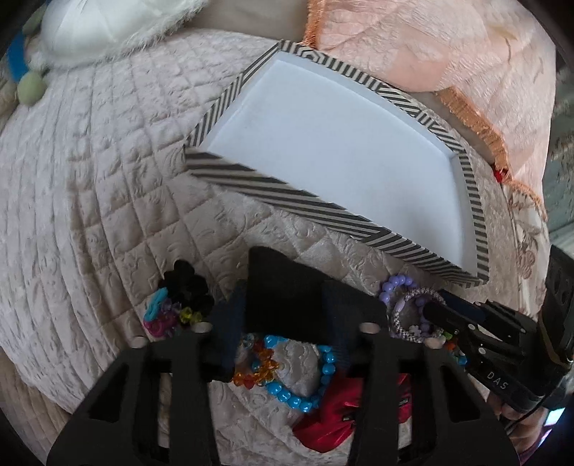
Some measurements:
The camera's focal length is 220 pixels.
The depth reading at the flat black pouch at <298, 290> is 0.116 m.
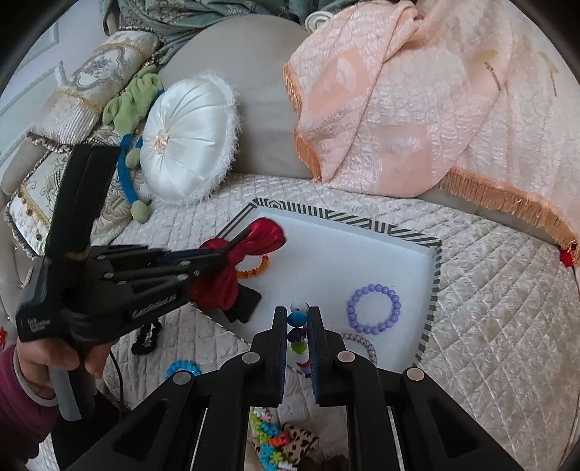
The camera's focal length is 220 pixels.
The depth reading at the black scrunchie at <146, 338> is 0.279 m.
